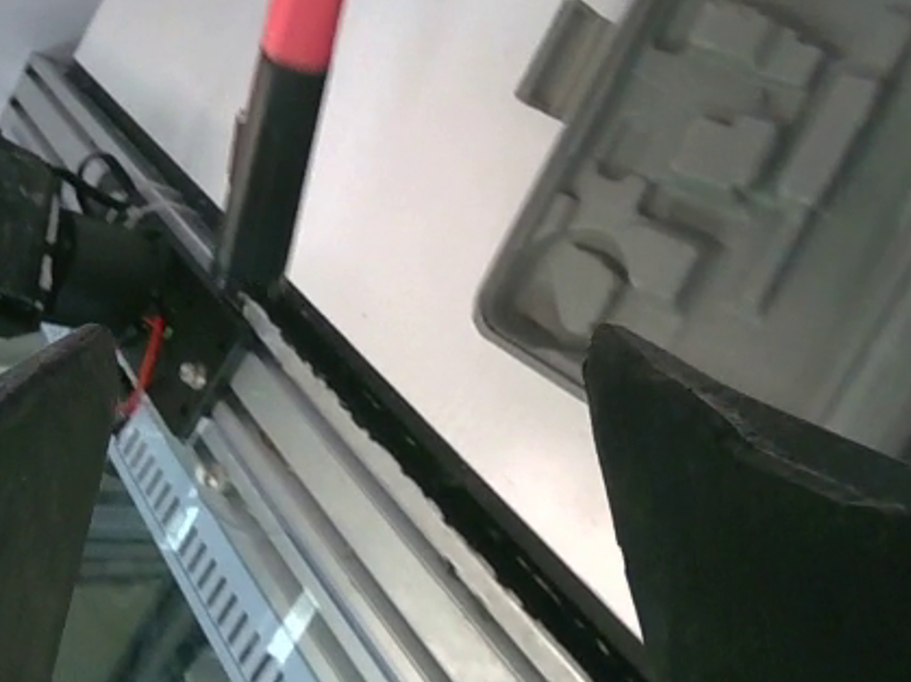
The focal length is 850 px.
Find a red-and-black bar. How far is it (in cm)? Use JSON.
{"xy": [264, 181], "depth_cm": 18.2}
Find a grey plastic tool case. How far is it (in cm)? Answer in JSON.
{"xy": [792, 174], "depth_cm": 25.9}
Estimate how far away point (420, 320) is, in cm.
35.9
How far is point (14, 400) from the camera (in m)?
0.106
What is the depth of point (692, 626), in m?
0.104
